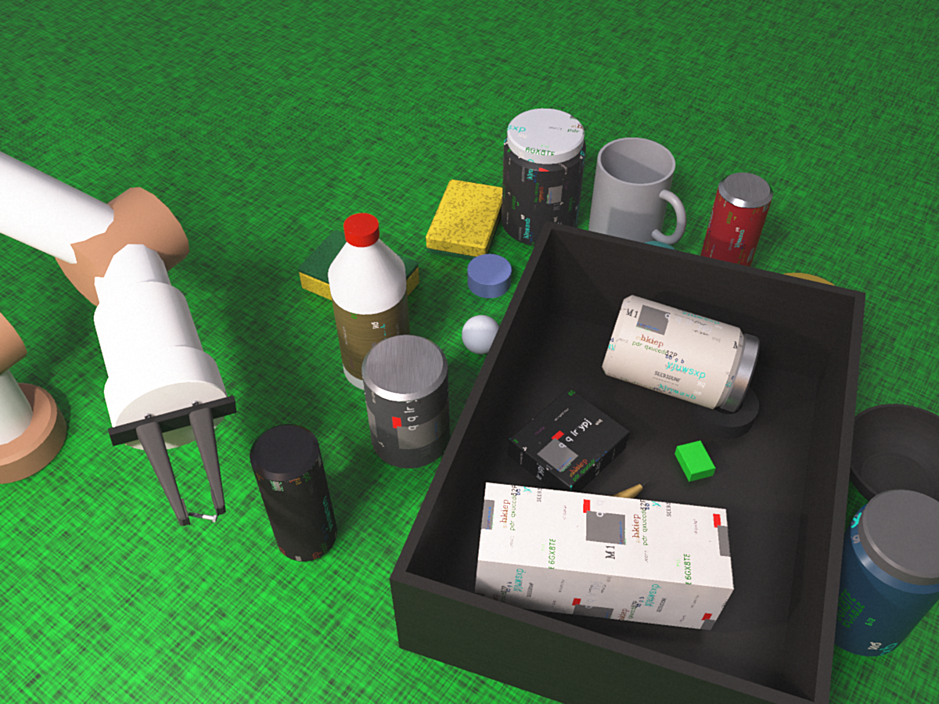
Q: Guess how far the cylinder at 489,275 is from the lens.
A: 0.986 m
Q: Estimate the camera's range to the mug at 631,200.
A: 0.978 m
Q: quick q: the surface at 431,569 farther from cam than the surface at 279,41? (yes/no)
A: no
